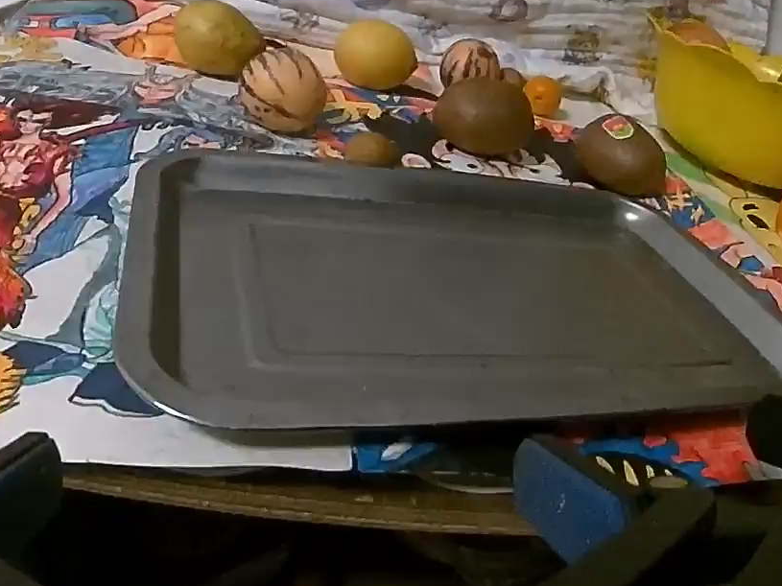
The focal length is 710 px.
- If you cut the photo in half but wanted to keep the part of the yellow bowl at (728, 111), which half would you keep, right or left?
- right
- Between the green-yellow fruit at (217, 36) and the yellow lemon, which has the smaller pixel column number, counting from the image's left edge: the yellow lemon or the green-yellow fruit at (217, 36)?
- the green-yellow fruit
- Viewing this image upside down (turned, not mirrored), which side of the yellow lemon is the green-yellow fruit at (217, 36) on, right or left?
- right
